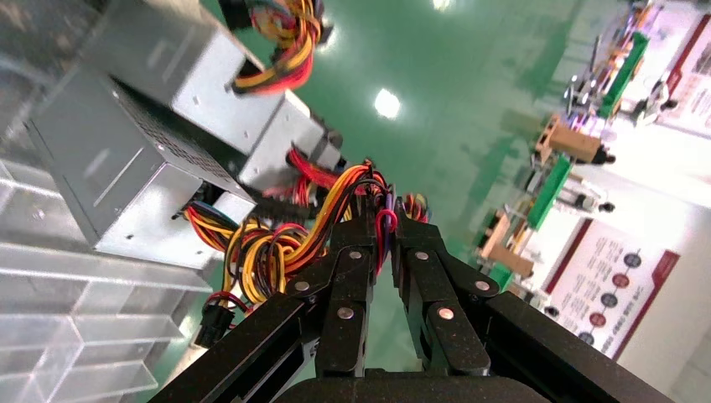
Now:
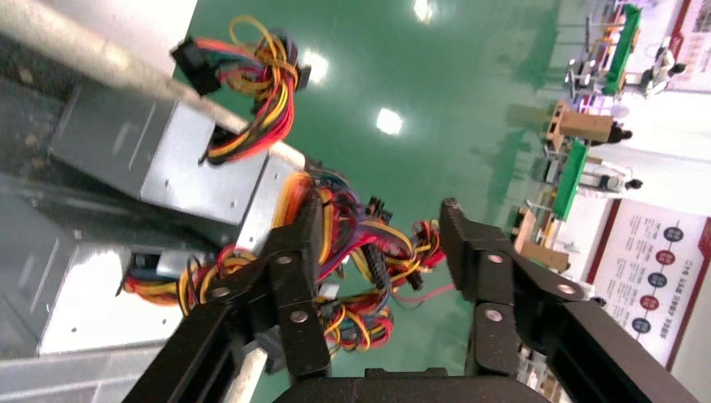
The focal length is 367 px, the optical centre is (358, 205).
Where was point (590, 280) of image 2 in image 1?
[549, 291]
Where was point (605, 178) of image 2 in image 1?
[582, 197]
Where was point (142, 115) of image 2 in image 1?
[180, 34]
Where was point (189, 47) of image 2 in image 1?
out of view
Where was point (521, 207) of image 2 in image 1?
[498, 211]
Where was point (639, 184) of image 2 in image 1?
[611, 208]
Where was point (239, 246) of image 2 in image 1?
[244, 174]
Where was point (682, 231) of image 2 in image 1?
[640, 259]
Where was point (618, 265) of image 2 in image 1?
[577, 281]
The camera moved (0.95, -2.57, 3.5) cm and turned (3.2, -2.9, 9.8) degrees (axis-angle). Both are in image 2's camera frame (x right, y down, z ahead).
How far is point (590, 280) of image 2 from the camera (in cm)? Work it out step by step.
Match in image 1: (549, 291)
Lens distortion: small
Corrected for the turn = (549, 291) rotated by (-3.2, 2.9, -9.8) degrees = (590, 279)
Parallax in y = 279 - 280 = -1 px, too small to triangulate
Depth by eye: about 525.0 cm
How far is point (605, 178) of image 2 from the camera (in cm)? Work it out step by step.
Match in image 1: (582, 197)
Lens distortion: small
Corrected for the turn = (582, 197) rotated by (-3.2, 2.9, -9.8) degrees = (605, 177)
Parallax in y = 177 - 178 = -1 px, too small to triangulate
Depth by eye: about 485.9 cm
